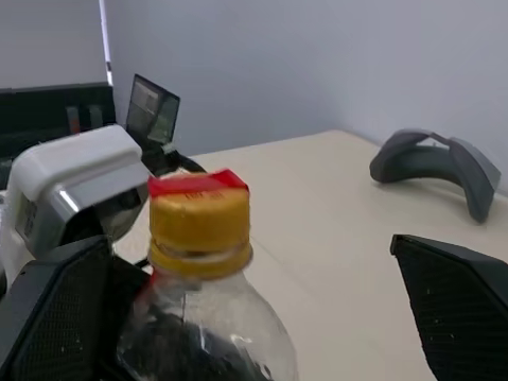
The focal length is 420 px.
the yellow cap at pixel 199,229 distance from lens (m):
0.10
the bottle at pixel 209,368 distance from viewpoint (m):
0.11
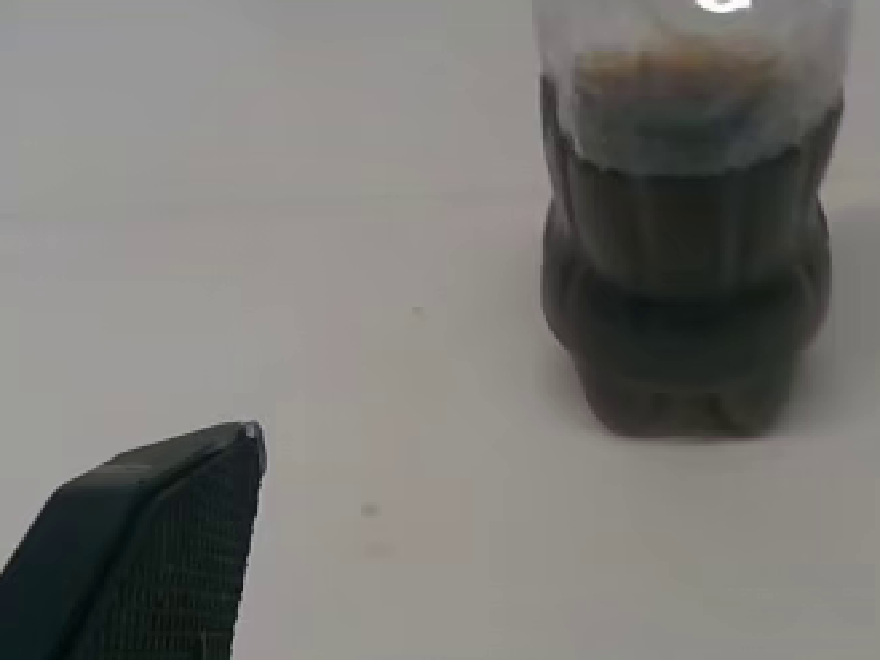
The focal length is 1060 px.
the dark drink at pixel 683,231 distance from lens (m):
0.19
